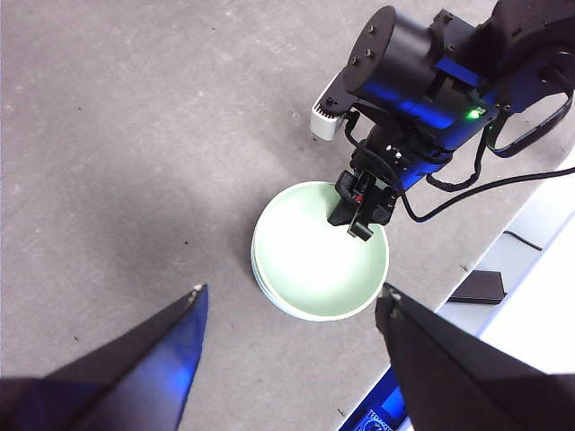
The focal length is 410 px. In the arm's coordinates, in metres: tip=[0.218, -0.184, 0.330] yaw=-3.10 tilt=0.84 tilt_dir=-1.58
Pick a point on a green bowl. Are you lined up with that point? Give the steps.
Green bowl: at (318, 273)
Going straight down, the gripper lands at: (278, 387)
Offset right in the picture: about 0.042 m
Offset up in the picture: about 0.113 m
Picture right, in the arm's axes = (cos(yaw), sin(yaw)) = (cos(-3.10), sin(-3.10)) = (-0.999, -0.042)
Picture up, in the arm's axes = (-sin(yaw), cos(yaw)) = (0.042, -0.999)
Move = offset right * picture right + offset up * picture up = 0.042 * (-0.999, -0.042) + 0.113 * (0.042, -0.999) = (-0.037, -0.115) m
Goal = tip + move = (0.218, -0.184) + (-0.037, -0.115) = (0.181, -0.299) m
Distance to move = sqrt((-0.037)^2 + (-0.115)^2) = 0.121 m
Lined up (within 0.02 m)? 0.121 >= 0.02, so no
